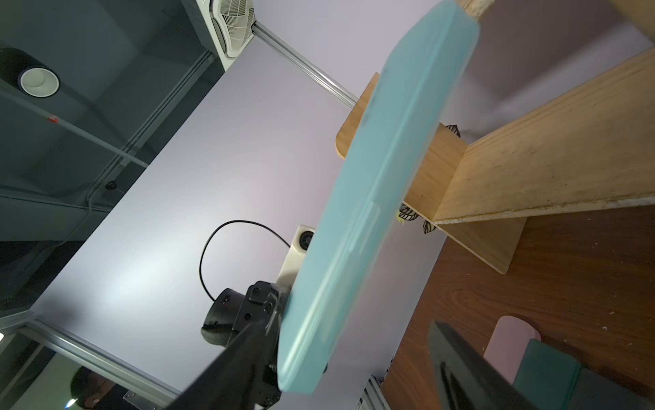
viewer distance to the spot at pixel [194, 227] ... 70.3 centimetres
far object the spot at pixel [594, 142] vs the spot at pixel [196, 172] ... the spot at pixel [196, 172]
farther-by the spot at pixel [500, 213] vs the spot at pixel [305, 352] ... 21.2 centimetres
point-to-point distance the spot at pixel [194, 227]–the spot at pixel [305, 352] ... 72.0 centimetres
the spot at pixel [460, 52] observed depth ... 10.0 centimetres
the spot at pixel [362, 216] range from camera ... 10.8 centimetres
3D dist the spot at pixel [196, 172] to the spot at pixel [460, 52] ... 79.7 centimetres
